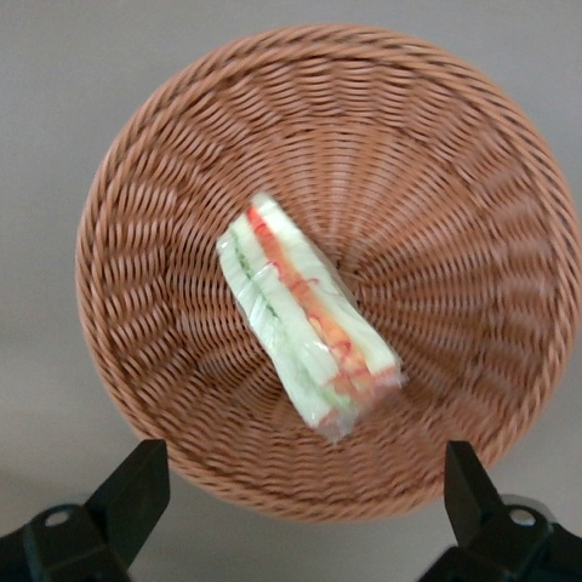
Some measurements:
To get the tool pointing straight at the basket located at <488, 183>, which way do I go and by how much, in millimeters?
99 mm to the right, then 99 mm up.
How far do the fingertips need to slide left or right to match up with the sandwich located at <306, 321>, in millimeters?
6 mm to the left.
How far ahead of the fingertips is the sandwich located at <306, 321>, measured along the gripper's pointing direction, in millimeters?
~62 mm.
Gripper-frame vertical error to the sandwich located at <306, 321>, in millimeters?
31 mm up.
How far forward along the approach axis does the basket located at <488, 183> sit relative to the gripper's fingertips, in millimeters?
~137 mm.
